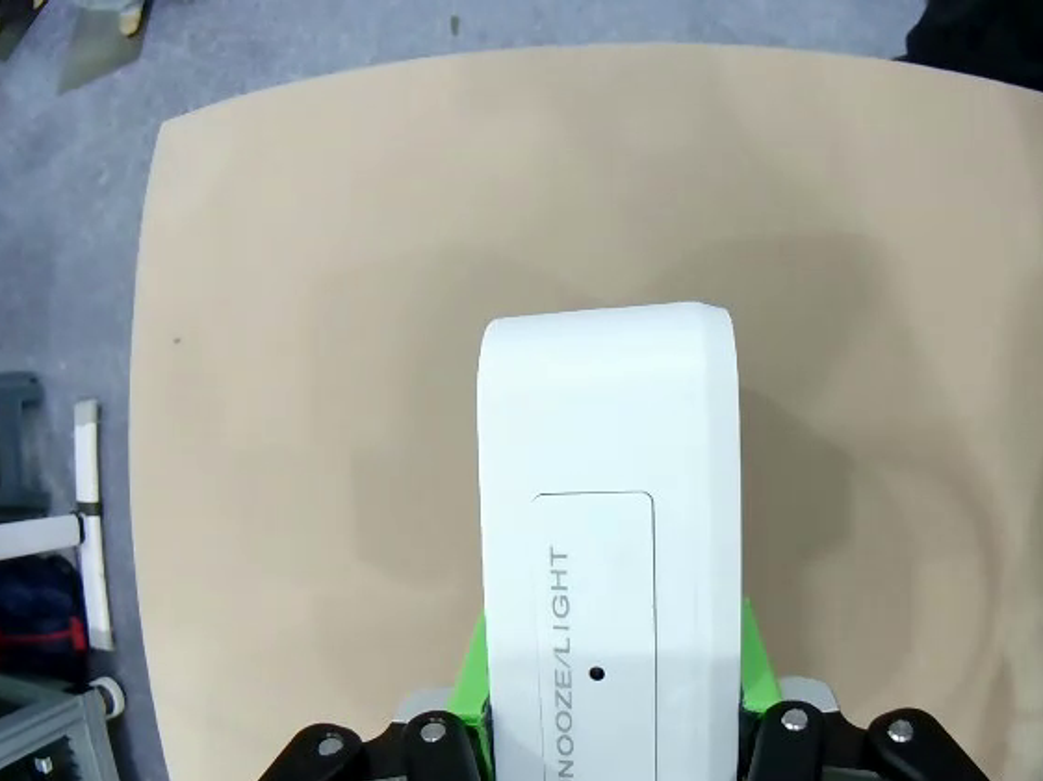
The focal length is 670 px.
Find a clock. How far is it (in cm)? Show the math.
Location: (607, 613)
Endpoints: (482, 592), (742, 586)
Span in the image = √((742 − 482)² + (592 − 586)²) = 260 px
Physical span ≈ 4.6 cm
Depth = focal length × physical span ÷ span in the image = 670 × 4.6 ÷ 260 = 11.9 cm
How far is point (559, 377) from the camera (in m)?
0.116
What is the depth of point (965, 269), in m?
0.185
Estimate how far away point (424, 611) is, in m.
0.192
